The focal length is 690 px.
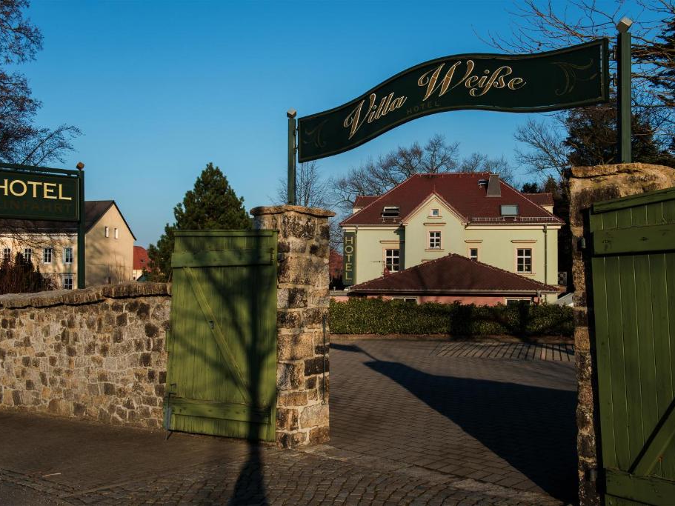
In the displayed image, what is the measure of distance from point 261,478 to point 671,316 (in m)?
3.85

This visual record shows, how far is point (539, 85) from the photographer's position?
254 inches

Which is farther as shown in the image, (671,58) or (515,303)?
(515,303)

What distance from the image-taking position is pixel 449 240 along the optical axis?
44496 millimetres

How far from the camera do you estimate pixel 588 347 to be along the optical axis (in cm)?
534

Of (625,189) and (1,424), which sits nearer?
(625,189)

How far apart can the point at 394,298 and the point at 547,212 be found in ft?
59.6

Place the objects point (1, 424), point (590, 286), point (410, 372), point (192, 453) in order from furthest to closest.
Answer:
point (410, 372), point (1, 424), point (192, 453), point (590, 286)

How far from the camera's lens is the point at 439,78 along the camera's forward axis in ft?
23.7

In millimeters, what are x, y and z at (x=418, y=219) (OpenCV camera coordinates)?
(5254, -2169, 44645)

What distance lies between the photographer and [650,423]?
4.70 metres

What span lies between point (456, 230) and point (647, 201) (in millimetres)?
39906

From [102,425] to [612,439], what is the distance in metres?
6.79

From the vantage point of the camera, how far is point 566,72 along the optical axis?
6262 mm

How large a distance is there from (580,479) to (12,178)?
9522 millimetres

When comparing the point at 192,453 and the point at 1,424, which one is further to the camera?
the point at 1,424

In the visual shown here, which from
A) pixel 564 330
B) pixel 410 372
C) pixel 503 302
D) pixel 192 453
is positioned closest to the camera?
pixel 192 453

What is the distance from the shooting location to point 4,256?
19.3 m

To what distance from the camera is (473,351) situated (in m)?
20.5

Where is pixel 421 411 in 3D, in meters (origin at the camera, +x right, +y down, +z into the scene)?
(1.23, 2.33, 10.07)

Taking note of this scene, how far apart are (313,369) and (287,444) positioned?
0.88 m

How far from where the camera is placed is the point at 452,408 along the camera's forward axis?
1033 cm

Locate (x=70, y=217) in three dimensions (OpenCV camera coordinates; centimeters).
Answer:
(-447, -59, 1145)
